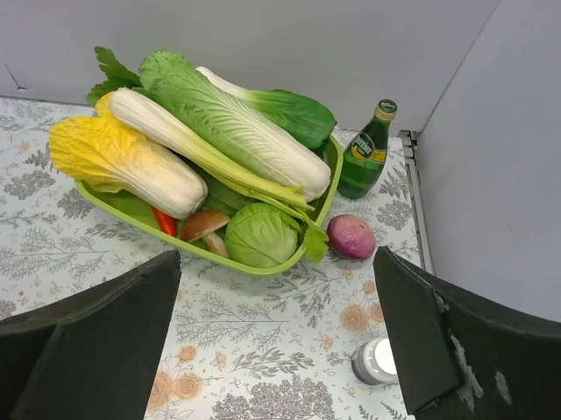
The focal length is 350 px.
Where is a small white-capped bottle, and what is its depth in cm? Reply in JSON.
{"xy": [372, 362], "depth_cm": 39.0}
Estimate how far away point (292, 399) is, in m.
0.432
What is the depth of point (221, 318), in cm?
47.5
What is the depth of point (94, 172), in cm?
45.2
